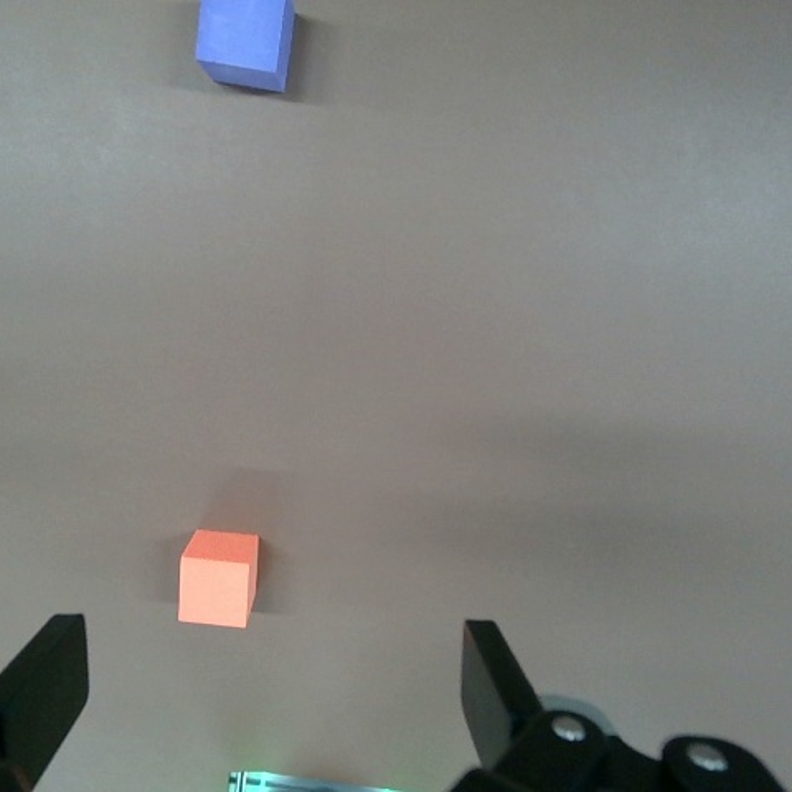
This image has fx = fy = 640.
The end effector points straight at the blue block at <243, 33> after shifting 0.043 meters left and 0.284 meters up.
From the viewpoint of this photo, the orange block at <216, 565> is 0.552 meters away.
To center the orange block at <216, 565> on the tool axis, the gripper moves 0.077 meters left and 0.129 meters down.
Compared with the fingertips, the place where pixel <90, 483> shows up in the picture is higher.
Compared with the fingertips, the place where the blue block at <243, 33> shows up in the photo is higher.
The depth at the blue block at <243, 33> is 0.452 meters.
